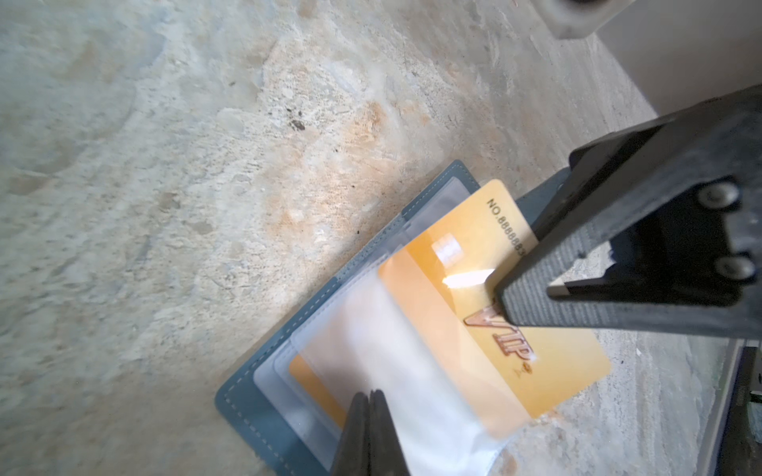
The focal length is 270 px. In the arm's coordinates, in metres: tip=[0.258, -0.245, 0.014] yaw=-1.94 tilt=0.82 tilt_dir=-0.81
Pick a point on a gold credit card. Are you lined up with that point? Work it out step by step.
Gold credit card: pixel (537, 362)
Spot straight below the gripper: (348, 397)
Gap right in the image ~ 0.059 m
Gap up in the image ~ 0.014 m
Image right, in the arm's axes = (cos(yaw), sin(yaw)) = (cos(-1.94), sin(-1.94)) = (-0.361, -0.933)
Image up, in the arm's axes = (-sin(yaw), cos(yaw)) = (0.933, -0.361)
Move = gap right * image right + gap up * image up = 0.059 * (-0.361, -0.933) + 0.014 * (0.933, -0.361) = (-0.008, -0.060) m
New position = tip + move = (0.258, -0.245) + (-0.008, -0.060) = (0.250, -0.305) m
Distance to move = sqrt((-0.008)**2 + (-0.060)**2) = 0.061 m
Lined up (within 0.02 m)? 0.061 >= 0.02, so no
